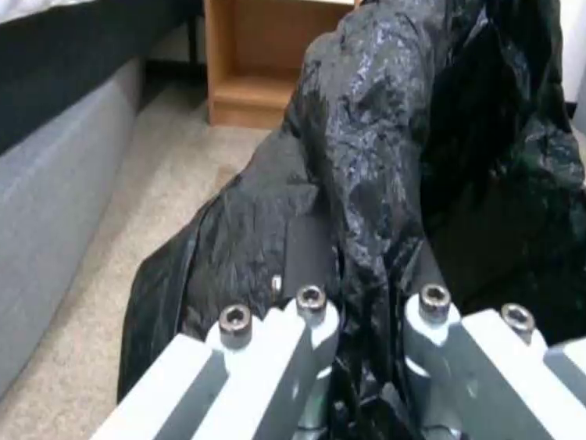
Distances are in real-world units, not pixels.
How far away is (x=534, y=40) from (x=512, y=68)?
0.01 meters

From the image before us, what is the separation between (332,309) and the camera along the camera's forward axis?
0.10 meters

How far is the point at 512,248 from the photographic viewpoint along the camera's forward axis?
228mm

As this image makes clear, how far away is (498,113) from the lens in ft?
0.60

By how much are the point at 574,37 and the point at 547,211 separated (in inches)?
52.51

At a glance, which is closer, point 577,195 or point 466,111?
point 466,111

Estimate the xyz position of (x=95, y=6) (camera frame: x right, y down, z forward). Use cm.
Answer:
(-32.1, -26.1, 62.8)

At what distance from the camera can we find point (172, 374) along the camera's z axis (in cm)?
7.7

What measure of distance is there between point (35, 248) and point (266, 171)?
1.553 ft

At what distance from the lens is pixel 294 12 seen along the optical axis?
123.2cm

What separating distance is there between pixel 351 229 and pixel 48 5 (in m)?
0.53

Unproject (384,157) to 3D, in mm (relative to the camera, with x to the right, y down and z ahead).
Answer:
(27, -14, 113)

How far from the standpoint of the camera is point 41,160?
1.668ft

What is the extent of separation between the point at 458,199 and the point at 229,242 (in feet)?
0.47

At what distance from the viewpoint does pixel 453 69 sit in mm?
162

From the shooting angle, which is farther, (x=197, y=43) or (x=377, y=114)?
(x=197, y=43)

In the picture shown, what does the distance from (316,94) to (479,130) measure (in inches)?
4.12

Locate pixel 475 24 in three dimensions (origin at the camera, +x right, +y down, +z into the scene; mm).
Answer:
(76, -61, 153)

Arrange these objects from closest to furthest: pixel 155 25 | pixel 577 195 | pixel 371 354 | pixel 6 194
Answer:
pixel 371 354 → pixel 577 195 → pixel 6 194 → pixel 155 25

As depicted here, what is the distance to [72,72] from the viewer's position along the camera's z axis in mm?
599

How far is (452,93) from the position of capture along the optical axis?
0.565 ft

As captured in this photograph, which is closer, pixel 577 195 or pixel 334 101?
pixel 334 101

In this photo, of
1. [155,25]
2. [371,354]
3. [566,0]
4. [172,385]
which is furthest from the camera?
[566,0]
